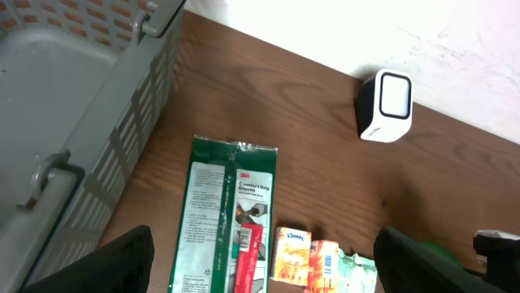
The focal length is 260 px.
Operator: Distance between end-effector fingertips and the package at (231, 168)? Reply in plain English.
Robot: Straight-line range from the fingertips to the package at (231, 168): 332 millimetres.
